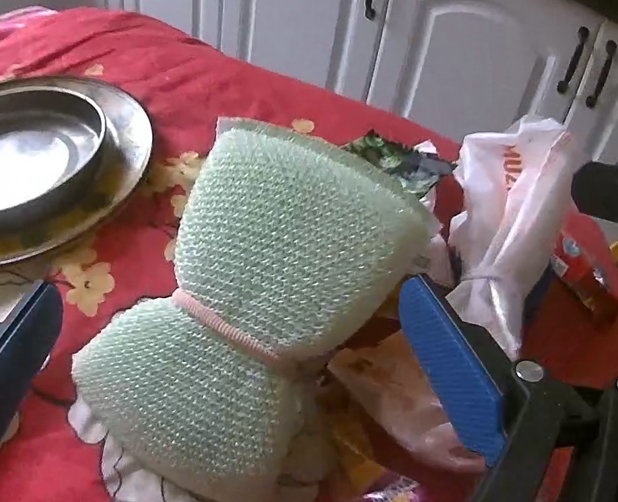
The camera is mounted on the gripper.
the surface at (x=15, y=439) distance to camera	11.7 centimeters
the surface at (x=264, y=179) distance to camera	13.6 centimeters
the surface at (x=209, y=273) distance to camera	12.6 centimeters
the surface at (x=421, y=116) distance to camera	79.5 centimeters
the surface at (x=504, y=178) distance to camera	17.7 centimeters
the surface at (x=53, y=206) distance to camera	18.2 centimeters
